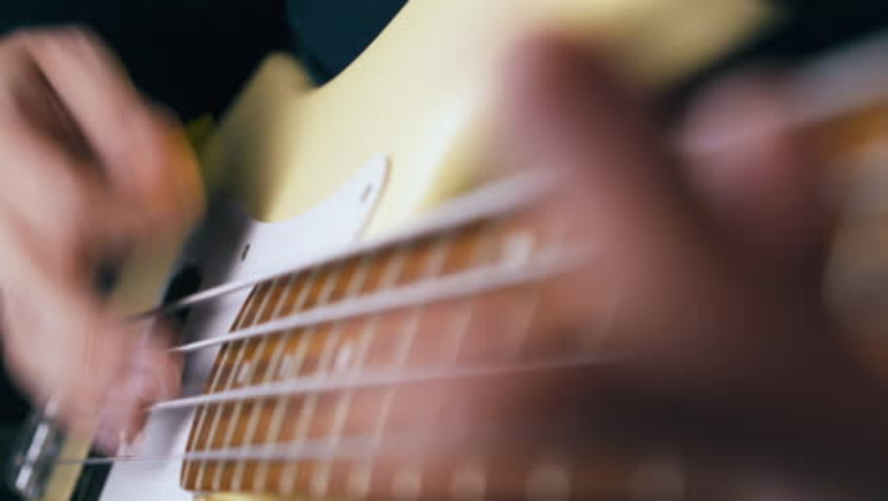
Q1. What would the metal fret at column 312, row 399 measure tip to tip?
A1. Maybe 57 mm.

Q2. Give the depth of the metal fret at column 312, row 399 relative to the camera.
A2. I'd say 253 mm.

